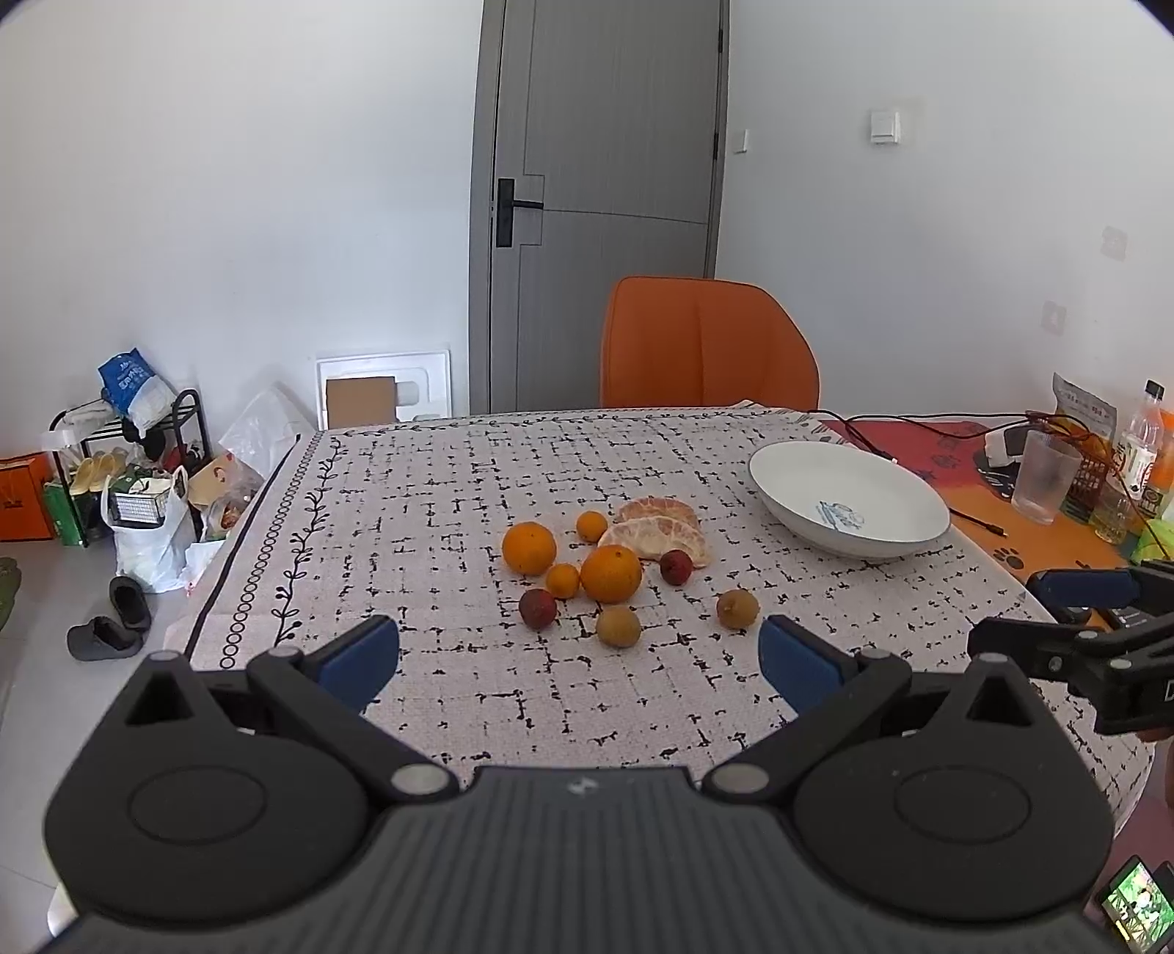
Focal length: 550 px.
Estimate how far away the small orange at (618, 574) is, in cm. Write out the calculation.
Physical span ~ 4.1 cm
Edges: (580, 574), (641, 574)
Apparent span = 641 - 580 = 61 px
Depth = focal length * physical span / apparent span = 550 * 4.1 / 61 = 37.0 cm
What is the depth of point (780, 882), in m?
0.041
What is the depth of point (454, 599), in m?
0.361
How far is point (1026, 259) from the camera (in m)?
0.700
